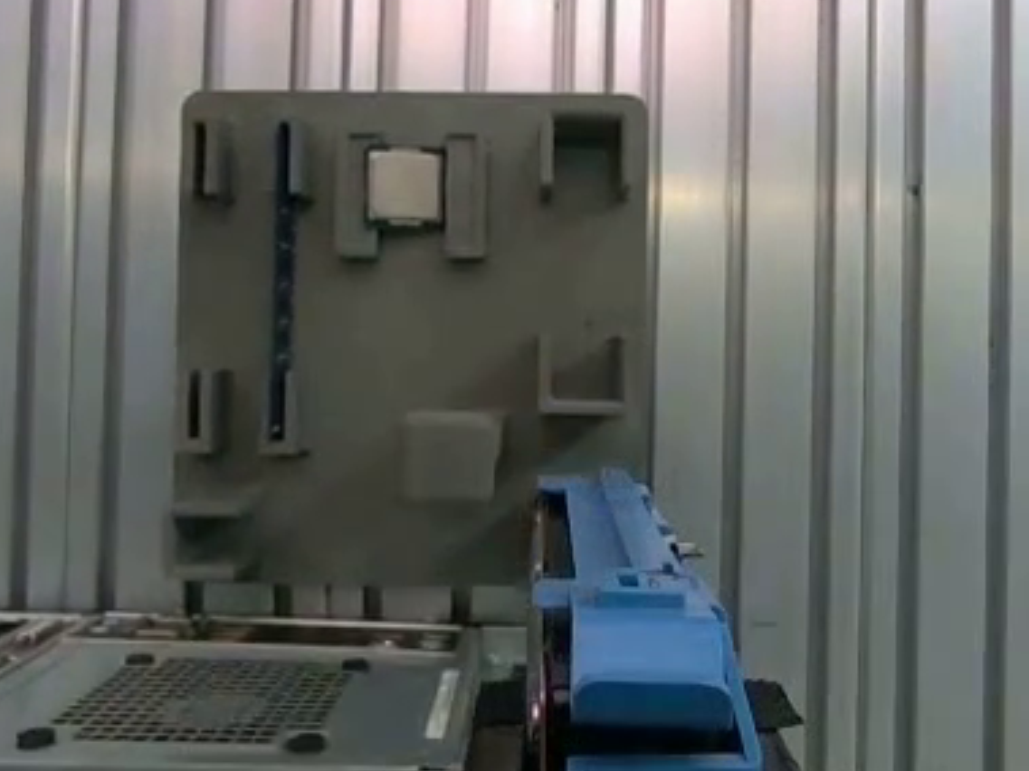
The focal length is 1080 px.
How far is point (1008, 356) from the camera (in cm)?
48.5
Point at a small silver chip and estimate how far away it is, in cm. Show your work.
Pixel: (405, 180)
Endpoints: (367, 187), (441, 187)
Size in the image = 441 − 367 = 74 px
Physical size ≈ 3.2 cm
Distance from the camera = focal length × physical size / size in the image = 1080 × 3.2 / 74 = 46.7 cm
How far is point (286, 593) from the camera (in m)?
0.480
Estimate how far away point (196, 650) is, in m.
0.417
